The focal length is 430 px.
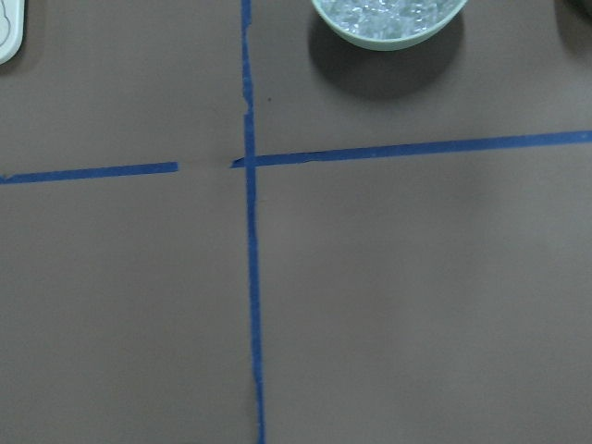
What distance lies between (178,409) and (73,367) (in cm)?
11.5

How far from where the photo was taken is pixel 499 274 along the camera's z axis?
352 mm

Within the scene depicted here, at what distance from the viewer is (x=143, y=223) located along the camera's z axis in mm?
413

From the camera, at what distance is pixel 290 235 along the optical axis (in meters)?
0.386

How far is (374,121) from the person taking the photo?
0.379 meters

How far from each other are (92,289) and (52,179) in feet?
0.396

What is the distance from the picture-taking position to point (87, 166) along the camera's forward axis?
1.403 ft

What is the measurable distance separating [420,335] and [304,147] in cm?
19.2

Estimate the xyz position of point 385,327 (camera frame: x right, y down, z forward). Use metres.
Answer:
(0.075, 0.092, 0.366)

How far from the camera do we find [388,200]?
37.2 centimetres

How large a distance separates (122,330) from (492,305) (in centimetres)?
33.5

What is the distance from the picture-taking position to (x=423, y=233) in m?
0.365

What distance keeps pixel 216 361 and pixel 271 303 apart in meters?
0.074

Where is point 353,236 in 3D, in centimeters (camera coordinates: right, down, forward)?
(5.0, 1.4, 37.6)

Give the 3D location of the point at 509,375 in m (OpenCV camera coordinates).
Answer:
(0.172, 0.125, 0.346)

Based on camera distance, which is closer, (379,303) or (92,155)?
(379,303)

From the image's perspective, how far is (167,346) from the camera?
401mm

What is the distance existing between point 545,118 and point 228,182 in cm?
27.9

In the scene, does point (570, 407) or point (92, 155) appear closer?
point (570, 407)

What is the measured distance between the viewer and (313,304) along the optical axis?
37.9cm

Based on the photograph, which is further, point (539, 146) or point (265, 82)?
point (265, 82)
